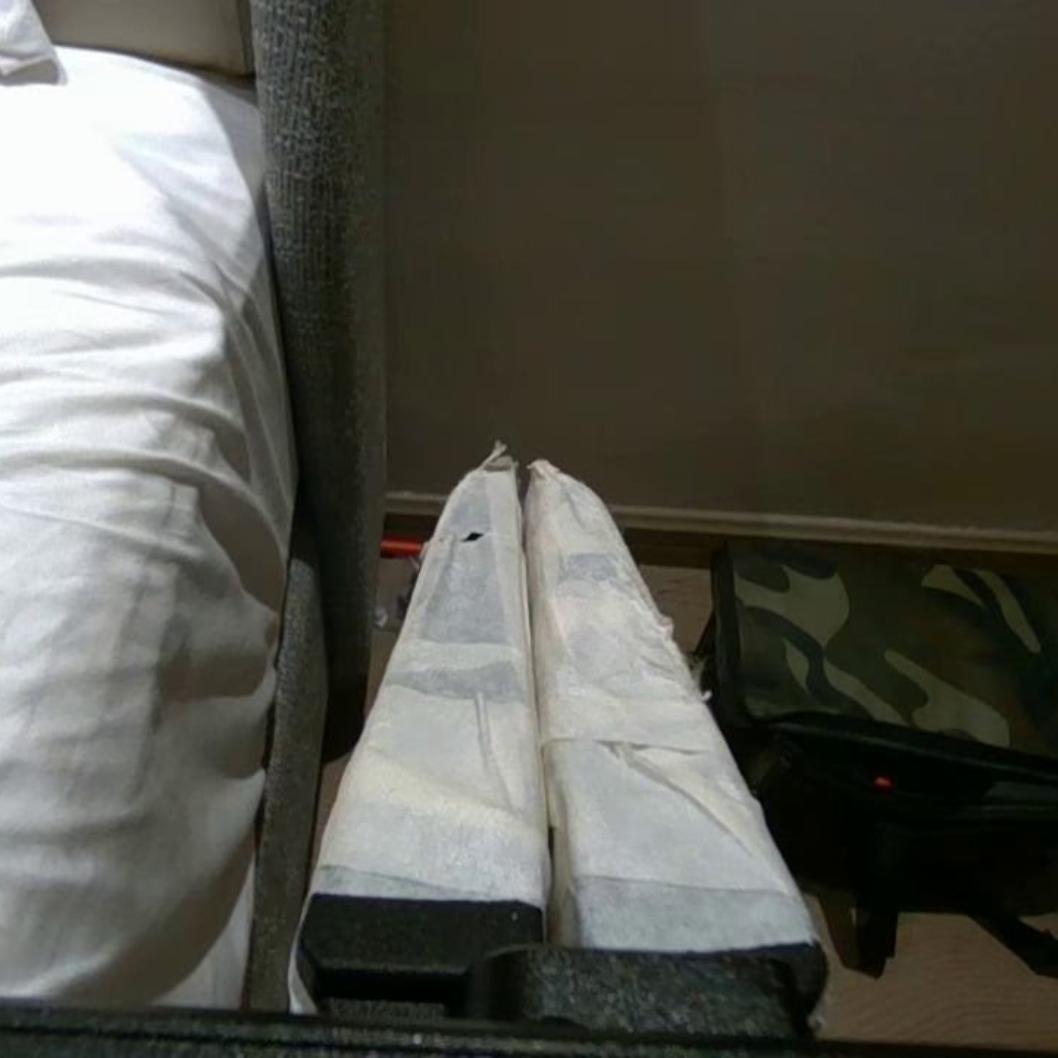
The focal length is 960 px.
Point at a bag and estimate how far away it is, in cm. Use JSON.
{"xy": [914, 681], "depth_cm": 74.2}
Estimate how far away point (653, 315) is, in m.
0.83
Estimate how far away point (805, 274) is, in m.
0.79
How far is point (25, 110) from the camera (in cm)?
43.9
